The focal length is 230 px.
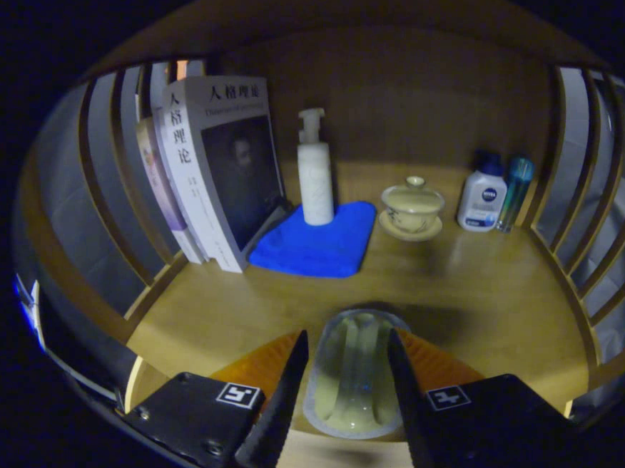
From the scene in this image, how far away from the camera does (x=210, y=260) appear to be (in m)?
0.301

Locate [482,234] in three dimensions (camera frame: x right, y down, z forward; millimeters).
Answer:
(238, -2, 260)

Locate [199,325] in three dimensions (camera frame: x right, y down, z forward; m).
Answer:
(-0.126, 0.108, 0.204)

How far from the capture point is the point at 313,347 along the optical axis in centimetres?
17.2

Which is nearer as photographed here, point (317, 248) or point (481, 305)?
point (481, 305)

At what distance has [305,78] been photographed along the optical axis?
0.783ft

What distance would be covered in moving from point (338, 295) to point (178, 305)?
0.196m

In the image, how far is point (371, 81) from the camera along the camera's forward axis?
8.61 inches

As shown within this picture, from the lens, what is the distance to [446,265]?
227mm

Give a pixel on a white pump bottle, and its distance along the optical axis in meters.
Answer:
(314, 174), 0.290 meters

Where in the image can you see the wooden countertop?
(498,303)

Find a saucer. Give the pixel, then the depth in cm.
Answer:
(411,236), 25.7 cm

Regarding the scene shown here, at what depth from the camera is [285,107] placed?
27.6cm

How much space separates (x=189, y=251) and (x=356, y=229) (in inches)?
9.12

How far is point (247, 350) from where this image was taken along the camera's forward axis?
0.575 feet

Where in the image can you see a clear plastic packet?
(353, 374)

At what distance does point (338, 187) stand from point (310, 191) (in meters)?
0.053

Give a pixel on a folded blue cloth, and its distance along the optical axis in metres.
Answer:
[320, 247], 0.254 metres

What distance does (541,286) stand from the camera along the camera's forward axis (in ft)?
0.510

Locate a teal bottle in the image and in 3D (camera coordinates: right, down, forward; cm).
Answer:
[516, 189], at (26.5, -7.4, 20.8)

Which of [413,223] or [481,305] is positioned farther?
[413,223]

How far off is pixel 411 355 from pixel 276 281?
0.179 metres
